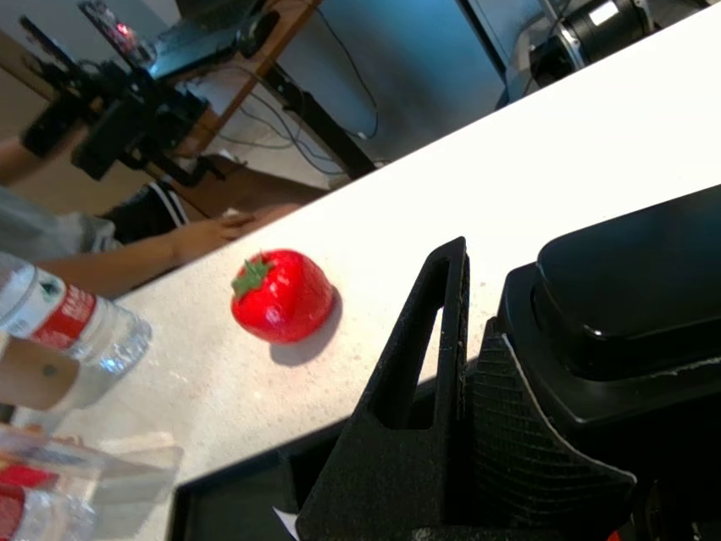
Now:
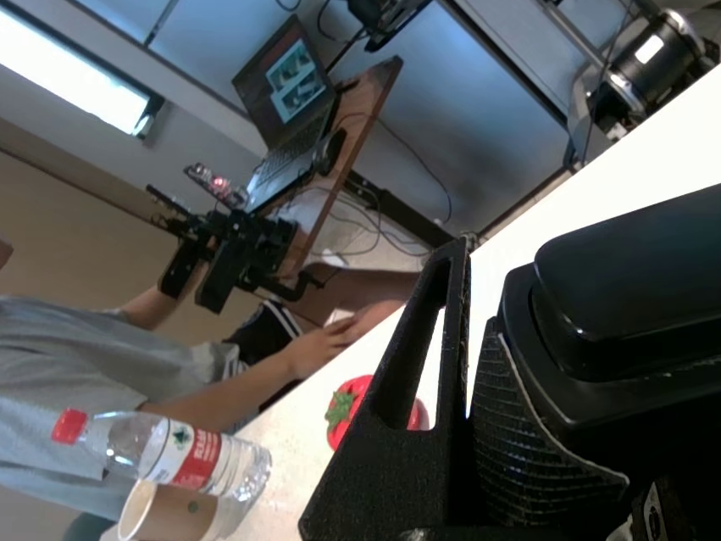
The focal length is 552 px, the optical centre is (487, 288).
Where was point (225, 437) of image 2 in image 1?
[101, 301]
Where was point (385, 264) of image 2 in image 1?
[291, 174]
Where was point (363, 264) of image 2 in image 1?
[267, 168]
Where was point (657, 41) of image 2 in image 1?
[612, 6]
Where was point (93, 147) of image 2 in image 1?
out of view
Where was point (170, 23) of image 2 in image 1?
out of view
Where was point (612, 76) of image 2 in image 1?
[563, 31]
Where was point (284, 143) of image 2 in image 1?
[201, 14]
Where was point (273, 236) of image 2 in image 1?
[177, 108]
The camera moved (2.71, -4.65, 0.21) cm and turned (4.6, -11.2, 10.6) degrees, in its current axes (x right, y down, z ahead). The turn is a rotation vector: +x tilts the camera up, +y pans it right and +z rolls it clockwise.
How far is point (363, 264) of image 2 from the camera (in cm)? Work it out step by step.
In image 1: (267, 168)
Lens distortion: small
Without the rotation = (267, 168) rotated by (-4.6, 11.2, -10.6) degrees = (373, 249)
Shift in y = 249 - 264 = -15 px
Pixels from centre = 249 - 288 = -39 px
Depth = (focal length × move down - pixels from centre × move ahead) / shift = (552 × (-4.65) - (-39) × 0.21) / (-15) = (-2566.8 - (-8.19)) / (-15) = -2558.61 / (-15) = 170.6 cm
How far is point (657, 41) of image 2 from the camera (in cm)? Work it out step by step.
In image 1: (612, 6)
Lens distortion: small
Without the rotation = (612, 6) rotated by (-4.6, 11.2, -10.6) degrees = (671, 18)
Shift in y = 18 - 41 = -23 px
Pixels from centre = 18 - 288 = -270 px
Depth = (focal length × move down - pixels from centre × move ahead) / shift = (552 × (-4.65) - (-270) × 0.21) / (-23) = (-2566.8 - (-56.7)) / (-23) = -2510.1 / (-23) = 109.1 cm
